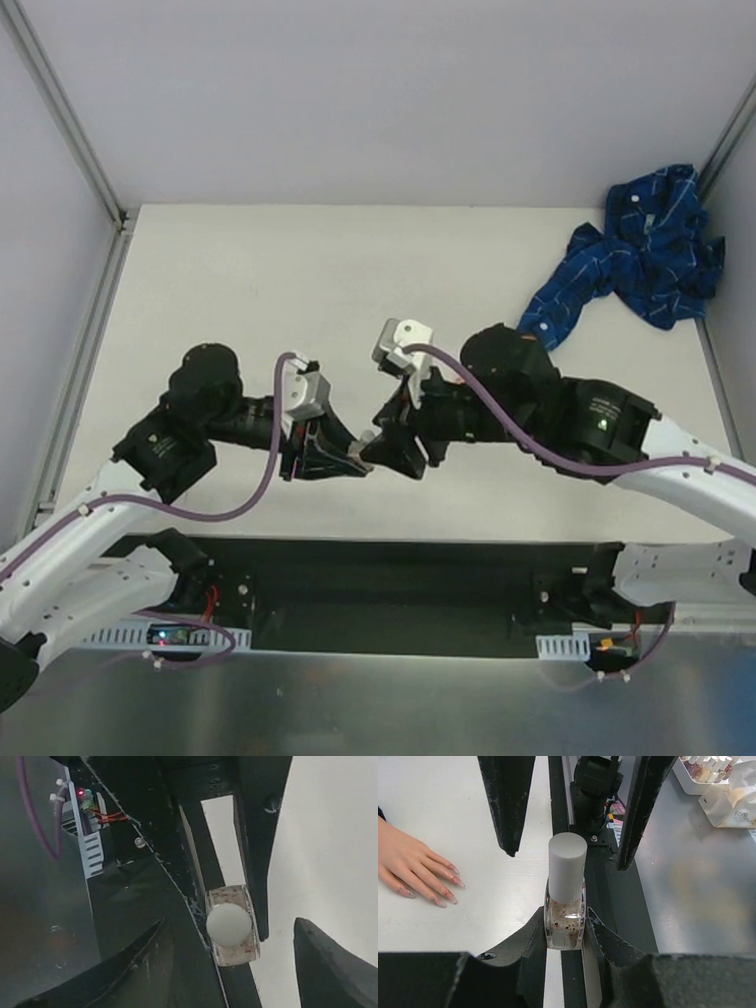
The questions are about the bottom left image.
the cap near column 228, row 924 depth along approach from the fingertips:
0.6 inches.
